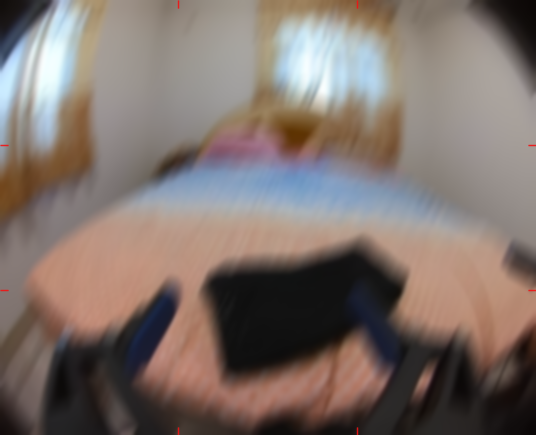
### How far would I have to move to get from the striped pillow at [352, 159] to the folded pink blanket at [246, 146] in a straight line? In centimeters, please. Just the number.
87.1

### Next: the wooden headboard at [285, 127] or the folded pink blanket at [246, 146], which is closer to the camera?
folded pink blanket

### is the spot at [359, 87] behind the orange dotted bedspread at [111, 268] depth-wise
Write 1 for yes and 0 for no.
1

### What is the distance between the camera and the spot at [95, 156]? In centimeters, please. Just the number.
111.4

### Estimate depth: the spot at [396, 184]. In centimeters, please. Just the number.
113.3

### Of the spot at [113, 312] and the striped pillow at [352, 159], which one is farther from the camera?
striped pillow at [352, 159]

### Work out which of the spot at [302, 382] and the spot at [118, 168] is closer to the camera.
spot at [302, 382]

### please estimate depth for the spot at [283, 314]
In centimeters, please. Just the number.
25.2

